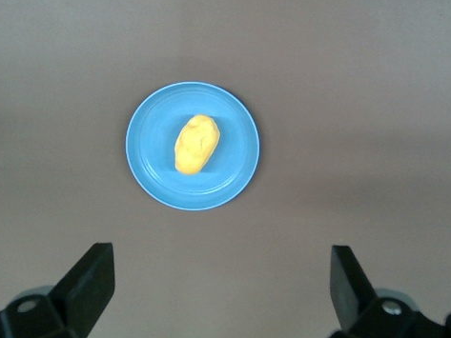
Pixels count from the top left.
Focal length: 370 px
the potato less than 0.7 m from the end effector fingertips
yes
Compute the distance between the fingertips and the plate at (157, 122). [meters]
0.423 m
